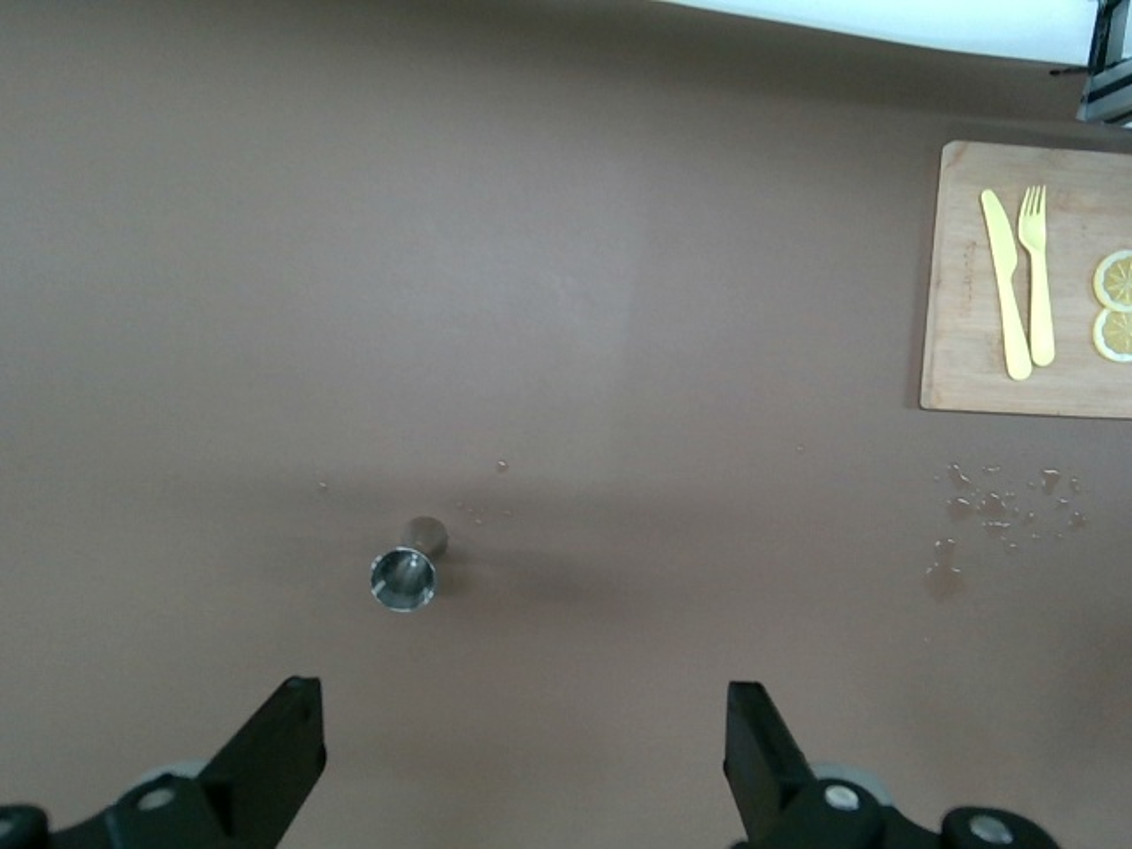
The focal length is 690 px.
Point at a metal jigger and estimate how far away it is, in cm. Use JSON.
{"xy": [402, 575], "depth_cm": 53.5}
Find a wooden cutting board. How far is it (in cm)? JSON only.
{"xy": [1086, 184], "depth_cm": 59.9}
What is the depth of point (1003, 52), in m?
0.59
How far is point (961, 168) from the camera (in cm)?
59.5
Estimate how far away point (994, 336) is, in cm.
61.2
